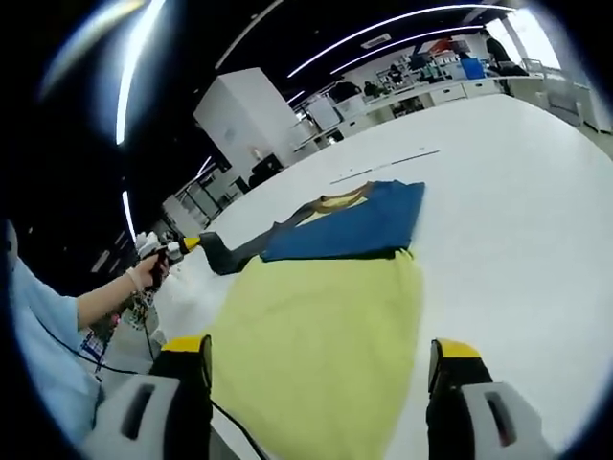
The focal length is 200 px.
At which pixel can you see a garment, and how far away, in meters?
[326,315], 0.208 meters

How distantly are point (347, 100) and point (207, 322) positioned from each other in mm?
2377

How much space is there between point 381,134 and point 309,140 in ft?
6.34

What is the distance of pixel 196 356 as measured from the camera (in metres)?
0.07

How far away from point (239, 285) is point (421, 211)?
1.153 ft

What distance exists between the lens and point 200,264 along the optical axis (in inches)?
30.13

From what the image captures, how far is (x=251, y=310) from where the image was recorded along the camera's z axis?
0.973 feet

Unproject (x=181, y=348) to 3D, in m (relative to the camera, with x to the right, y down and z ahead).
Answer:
(-0.069, 0.051, 0.075)

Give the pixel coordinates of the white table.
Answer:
(517, 182)

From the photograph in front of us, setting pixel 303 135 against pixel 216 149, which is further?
pixel 216 149

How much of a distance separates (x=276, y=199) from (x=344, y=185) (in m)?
0.37

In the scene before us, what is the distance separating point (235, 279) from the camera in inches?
16.53

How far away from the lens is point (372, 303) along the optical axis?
7.38 inches

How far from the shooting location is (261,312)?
278 millimetres

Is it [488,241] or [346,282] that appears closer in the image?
[488,241]

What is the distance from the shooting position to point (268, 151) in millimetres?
2553

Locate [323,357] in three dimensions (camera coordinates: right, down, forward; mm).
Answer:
(5, 105, 170)

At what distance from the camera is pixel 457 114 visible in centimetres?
44.6

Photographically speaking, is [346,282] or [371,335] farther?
[346,282]
